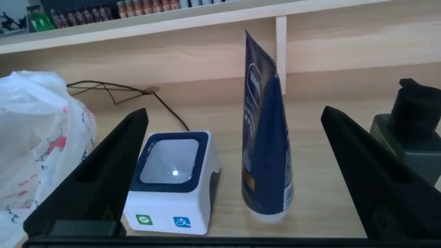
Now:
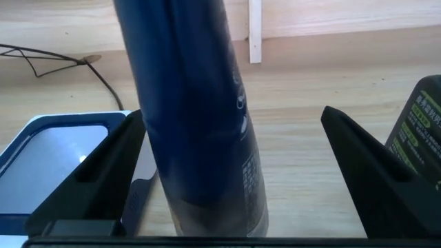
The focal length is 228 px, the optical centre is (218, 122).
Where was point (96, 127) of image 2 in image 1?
[190, 141]
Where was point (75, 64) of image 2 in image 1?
[141, 94]
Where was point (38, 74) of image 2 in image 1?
[116, 102]
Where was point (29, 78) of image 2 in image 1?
[110, 105]
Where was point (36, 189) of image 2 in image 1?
[168, 173]
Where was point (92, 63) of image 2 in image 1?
[156, 93]
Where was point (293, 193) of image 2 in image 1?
[310, 184]
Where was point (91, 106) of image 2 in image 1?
[163, 126]
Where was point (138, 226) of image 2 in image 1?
[214, 201]
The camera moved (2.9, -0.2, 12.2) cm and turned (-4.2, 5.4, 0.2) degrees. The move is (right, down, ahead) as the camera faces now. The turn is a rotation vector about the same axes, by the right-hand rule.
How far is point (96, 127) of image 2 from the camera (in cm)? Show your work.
Match in image 1: (190, 141)
Lens distortion: small
Without the rotation = (190, 141) rotated by (4.2, -5.4, -0.2) degrees = (168, 125)
Parallax in x = 168 - 96 = 72 px
Pixels from centre = 168 - 218 = -50 px
Depth = (focal length * move right - pixels from centre * move ahead) / parallax = (228 * 2.9 - (-50) * 12.2) / 72 = (661.2 - (-610)) / 72 = 1271.2 / 72 = 17.7 cm
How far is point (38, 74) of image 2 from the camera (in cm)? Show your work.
Match in image 1: (116, 102)
Lens distortion: small
Without the rotation = (116, 102) rotated by (4.2, -5.4, -0.2) degrees = (88, 84)
Parallax in x = 88 - 38 = 50 px
Pixels from centre = 88 - 218 = -130 px
Depth = (focal length * move right - pixels from centre * move ahead) / parallax = (228 * 2.9 - (-130) * 12.2) / 50 = (661.2 - (-1586)) / 50 = 2247.2 / 50 = 44.9 cm
